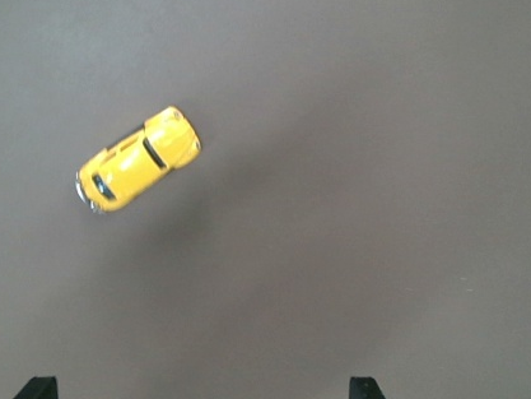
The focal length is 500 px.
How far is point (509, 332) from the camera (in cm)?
53.4
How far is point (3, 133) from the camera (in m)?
0.410
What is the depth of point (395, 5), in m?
0.435
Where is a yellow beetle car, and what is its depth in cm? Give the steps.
Location: (163, 144)
Edges: (82, 198), (191, 126)
Size in the image = √((191 - 82)² + (198 - 126)²) = 131 px
True size ≈ 11.2 cm
Distance = focal length · true size / size in the image = 500 · 11.2 / 131 = 42.7 cm
